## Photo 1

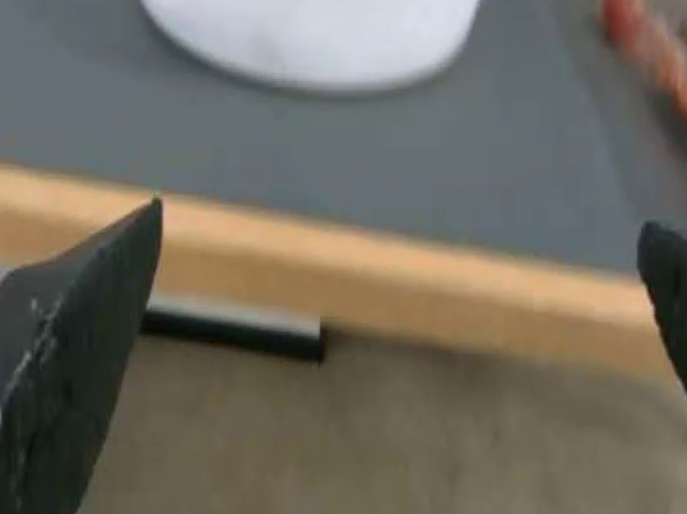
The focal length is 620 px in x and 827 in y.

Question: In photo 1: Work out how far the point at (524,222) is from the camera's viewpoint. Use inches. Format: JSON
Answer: {"estimate_in": 10.2}

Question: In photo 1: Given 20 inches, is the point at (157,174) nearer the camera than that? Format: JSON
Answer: {"estimate": true}

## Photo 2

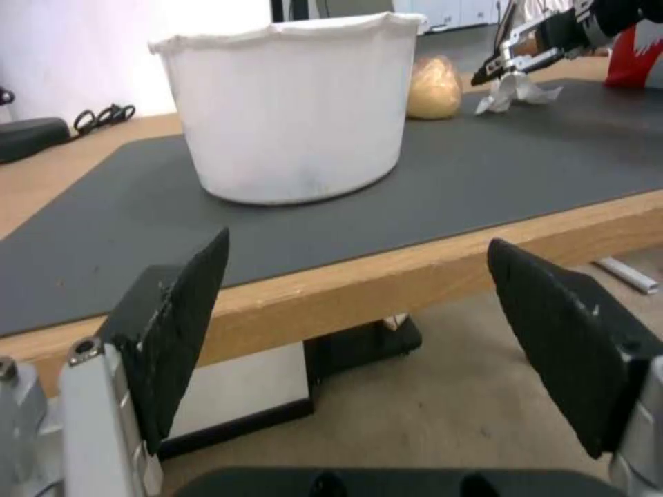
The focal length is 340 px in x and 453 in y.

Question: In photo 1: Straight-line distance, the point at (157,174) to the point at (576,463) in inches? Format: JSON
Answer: {"estimate_in": 41.5}

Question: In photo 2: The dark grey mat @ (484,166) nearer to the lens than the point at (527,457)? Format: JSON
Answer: {"estimate": true}

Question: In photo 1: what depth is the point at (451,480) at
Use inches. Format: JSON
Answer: {"estimate_in": 42.3}

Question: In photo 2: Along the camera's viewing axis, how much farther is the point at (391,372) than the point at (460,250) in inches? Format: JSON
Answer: {"estimate_in": 38.2}

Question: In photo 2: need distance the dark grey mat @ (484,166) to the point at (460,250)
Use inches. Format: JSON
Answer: {"estimate_in": 4.9}

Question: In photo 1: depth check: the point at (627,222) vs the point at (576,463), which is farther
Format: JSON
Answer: {"estimate": "point at (576,463)"}

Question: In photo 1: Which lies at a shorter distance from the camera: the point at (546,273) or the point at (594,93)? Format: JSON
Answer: {"estimate": "point at (546,273)"}

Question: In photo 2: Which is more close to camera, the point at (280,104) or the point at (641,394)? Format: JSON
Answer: {"estimate": "point at (641,394)"}

